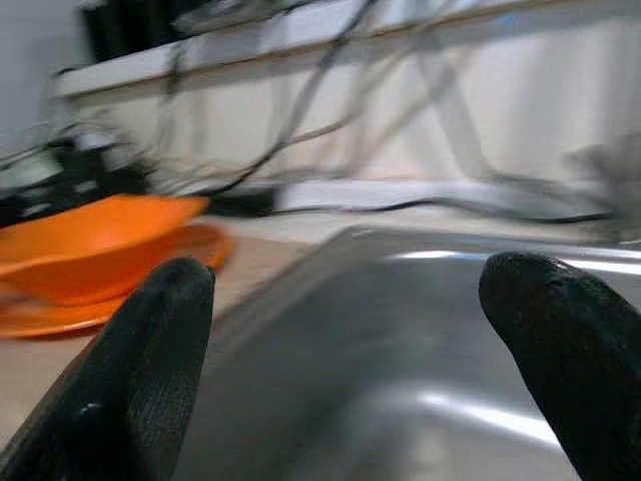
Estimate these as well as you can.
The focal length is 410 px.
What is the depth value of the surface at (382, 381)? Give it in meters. 0.410m
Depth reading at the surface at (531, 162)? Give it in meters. 0.413m
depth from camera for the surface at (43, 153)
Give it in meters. 0.655m
